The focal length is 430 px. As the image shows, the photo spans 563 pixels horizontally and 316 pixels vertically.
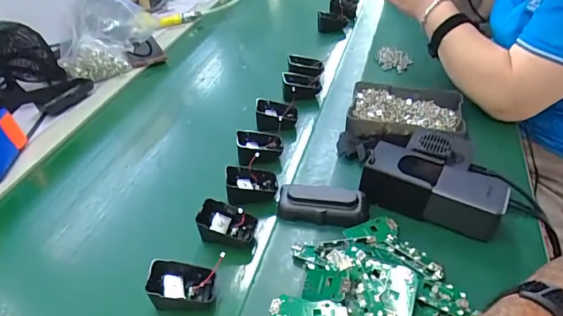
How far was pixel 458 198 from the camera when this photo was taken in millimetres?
489

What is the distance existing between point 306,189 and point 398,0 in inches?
17.34

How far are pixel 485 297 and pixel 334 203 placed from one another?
0.591 feet

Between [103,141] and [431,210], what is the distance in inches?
26.51

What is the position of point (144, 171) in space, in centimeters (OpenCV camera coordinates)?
(-20.3, 2.1, 62.6)

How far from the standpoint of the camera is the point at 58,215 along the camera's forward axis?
590mm

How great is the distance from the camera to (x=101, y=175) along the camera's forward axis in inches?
24.88

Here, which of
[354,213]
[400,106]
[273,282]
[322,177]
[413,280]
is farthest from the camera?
[400,106]

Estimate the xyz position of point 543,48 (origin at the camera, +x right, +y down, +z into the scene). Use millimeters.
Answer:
(372, -155, 643)

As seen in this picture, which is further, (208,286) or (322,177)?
(322,177)

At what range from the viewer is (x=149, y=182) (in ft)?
2.02

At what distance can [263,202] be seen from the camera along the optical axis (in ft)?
1.83

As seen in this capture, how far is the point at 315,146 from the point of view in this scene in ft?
2.12

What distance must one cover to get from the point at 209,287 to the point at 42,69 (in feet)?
2.25

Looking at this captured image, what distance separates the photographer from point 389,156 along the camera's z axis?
0.54 metres

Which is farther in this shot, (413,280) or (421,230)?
(421,230)

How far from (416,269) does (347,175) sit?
17.4cm

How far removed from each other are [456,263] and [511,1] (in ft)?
1.80

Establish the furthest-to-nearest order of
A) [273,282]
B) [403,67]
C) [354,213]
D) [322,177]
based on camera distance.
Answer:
1. [403,67]
2. [322,177]
3. [354,213]
4. [273,282]

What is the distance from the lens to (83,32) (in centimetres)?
84.9

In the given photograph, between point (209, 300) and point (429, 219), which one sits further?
point (429, 219)

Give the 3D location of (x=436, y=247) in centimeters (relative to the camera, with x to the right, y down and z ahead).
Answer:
(17.2, 10.1, 49.1)

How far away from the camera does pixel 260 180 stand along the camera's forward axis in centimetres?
57.2
